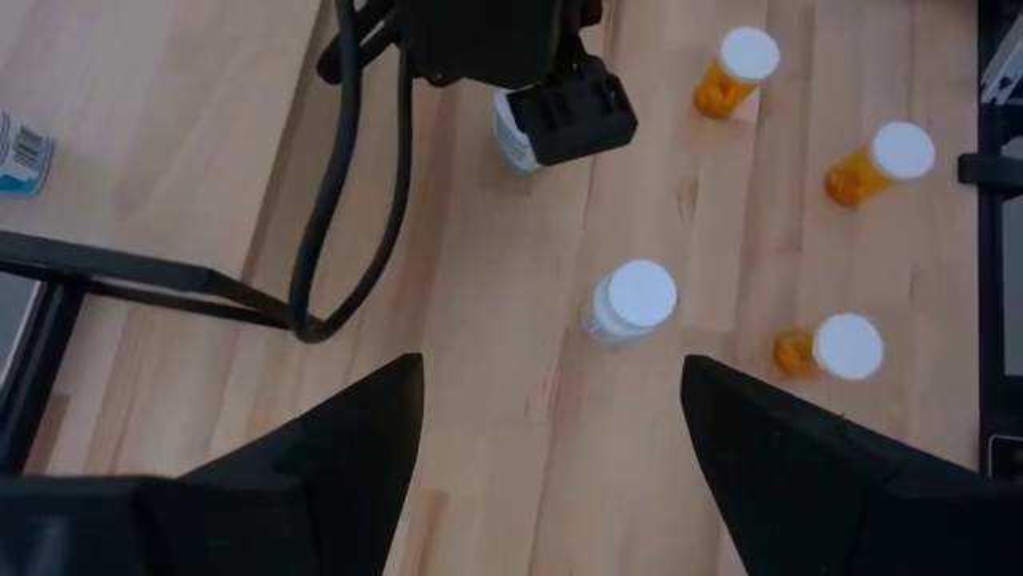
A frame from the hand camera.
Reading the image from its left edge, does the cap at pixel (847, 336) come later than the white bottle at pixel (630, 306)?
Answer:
yes
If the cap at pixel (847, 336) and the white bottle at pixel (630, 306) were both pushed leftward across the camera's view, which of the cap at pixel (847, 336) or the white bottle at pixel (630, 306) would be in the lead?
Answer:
the white bottle
